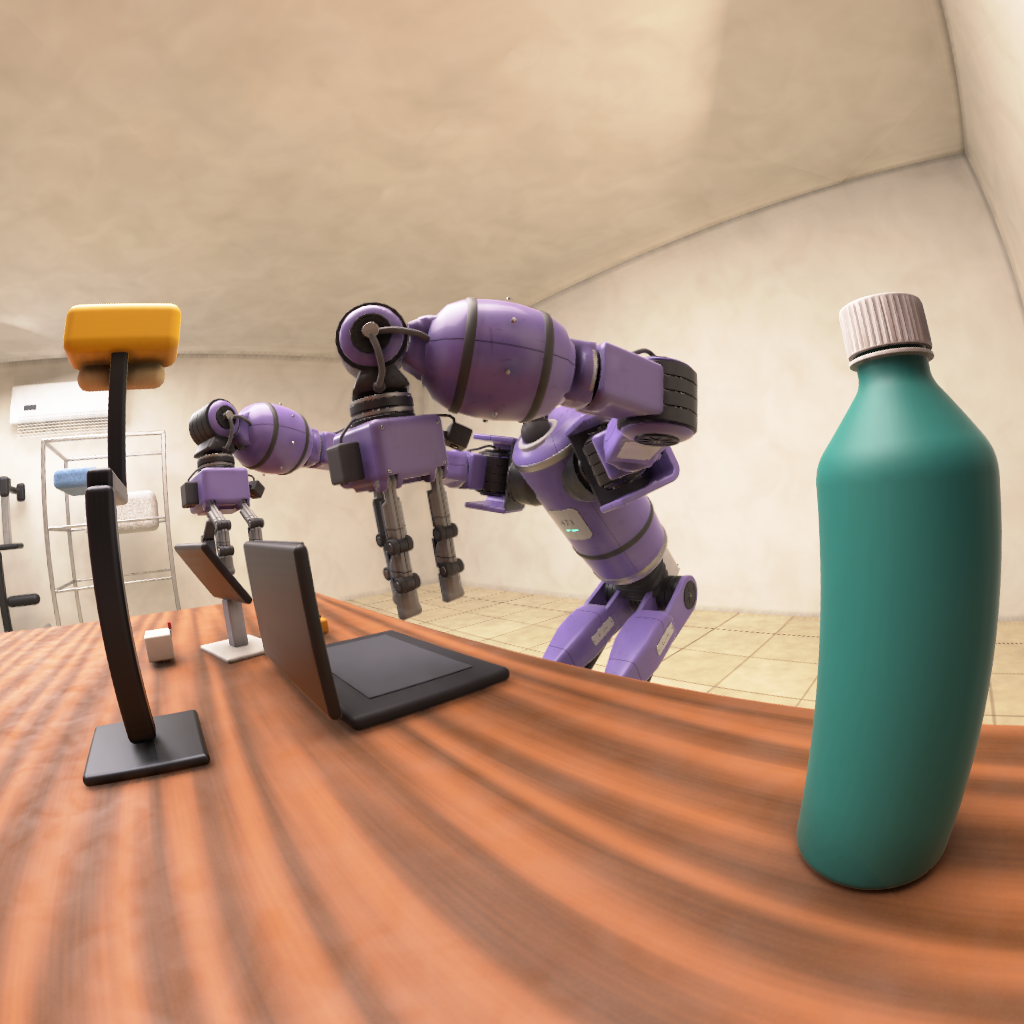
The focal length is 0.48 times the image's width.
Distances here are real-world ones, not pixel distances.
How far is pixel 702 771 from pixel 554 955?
6.24 inches

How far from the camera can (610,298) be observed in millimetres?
3698

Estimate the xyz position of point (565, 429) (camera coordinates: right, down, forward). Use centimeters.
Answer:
(11.2, -17.2, 100.7)

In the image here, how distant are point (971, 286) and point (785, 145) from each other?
4.401ft

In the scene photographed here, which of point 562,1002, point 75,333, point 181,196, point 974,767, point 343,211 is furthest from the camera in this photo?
point 343,211

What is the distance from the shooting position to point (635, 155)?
2.15 meters

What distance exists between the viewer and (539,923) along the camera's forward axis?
0.15 m

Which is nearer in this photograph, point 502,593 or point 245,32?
point 245,32

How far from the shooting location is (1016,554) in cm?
165.6

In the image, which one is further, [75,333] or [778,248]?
[778,248]

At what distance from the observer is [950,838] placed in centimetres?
12.5

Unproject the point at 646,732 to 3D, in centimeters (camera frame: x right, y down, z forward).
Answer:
(9.8, 16.0, 32.1)

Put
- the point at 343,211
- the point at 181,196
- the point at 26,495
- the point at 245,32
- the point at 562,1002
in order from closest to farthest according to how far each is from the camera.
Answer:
the point at 562,1002 → the point at 245,32 → the point at 181,196 → the point at 343,211 → the point at 26,495

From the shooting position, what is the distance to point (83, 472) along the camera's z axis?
2.62 metres

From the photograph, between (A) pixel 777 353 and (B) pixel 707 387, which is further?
(B) pixel 707 387

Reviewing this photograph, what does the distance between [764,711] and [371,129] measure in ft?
8.62

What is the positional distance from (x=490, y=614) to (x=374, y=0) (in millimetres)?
4050

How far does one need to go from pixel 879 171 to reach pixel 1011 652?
284.9 cm

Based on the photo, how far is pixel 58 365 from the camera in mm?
3157

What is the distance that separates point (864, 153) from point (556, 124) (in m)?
1.86

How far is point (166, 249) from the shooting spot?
2291mm

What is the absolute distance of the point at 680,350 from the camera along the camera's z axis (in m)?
3.29

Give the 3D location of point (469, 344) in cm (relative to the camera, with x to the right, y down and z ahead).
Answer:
(-3.8, -15.0, 41.8)
